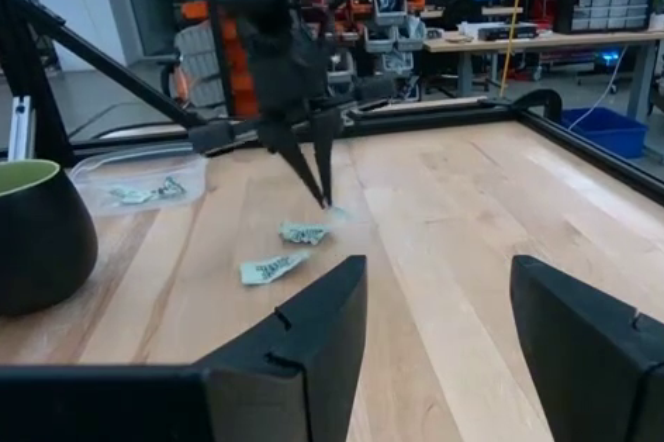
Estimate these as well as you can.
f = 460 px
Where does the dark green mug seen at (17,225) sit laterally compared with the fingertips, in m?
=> 0.280 m left
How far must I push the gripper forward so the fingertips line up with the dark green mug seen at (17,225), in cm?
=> 19.8 cm
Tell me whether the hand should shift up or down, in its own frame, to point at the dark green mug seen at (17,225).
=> down
